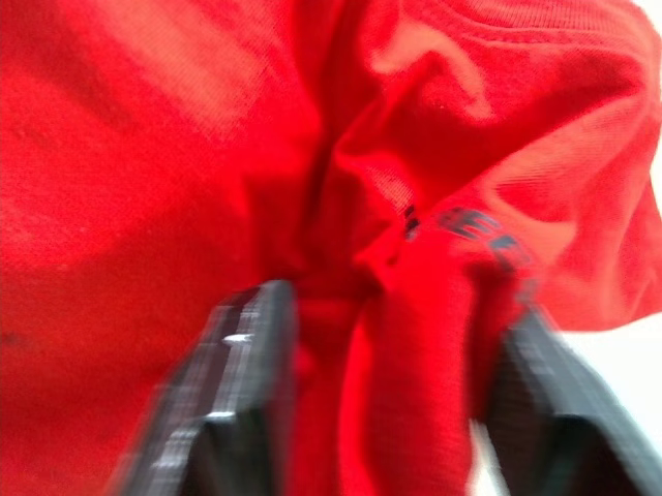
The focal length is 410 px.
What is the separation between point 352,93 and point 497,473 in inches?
3.04

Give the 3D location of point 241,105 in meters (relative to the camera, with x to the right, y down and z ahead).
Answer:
(-0.017, -0.027, 0.077)

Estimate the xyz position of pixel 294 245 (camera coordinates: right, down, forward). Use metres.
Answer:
(-0.009, 0.000, 0.095)

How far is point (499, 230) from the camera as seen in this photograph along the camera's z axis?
0.068 meters

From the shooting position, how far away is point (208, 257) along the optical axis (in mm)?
87

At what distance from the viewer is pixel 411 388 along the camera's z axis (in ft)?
0.210

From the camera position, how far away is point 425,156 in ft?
0.286

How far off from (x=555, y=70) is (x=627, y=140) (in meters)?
0.022

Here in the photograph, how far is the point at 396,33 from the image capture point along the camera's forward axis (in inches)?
3.29

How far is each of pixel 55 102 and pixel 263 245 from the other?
0.047 metres

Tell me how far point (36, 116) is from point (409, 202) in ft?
0.234

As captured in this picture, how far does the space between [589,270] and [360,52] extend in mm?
81

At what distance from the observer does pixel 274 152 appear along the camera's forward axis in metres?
0.083

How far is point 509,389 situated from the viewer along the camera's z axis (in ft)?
0.210

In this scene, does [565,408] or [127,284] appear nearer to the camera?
[565,408]

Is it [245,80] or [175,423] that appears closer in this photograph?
[175,423]

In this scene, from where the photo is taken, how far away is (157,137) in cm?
7.2

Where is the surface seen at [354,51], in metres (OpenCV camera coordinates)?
(0.005, -0.041, 0.083)

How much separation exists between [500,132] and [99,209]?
0.081m

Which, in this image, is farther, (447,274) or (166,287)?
(166,287)

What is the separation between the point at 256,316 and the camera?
0.073 m
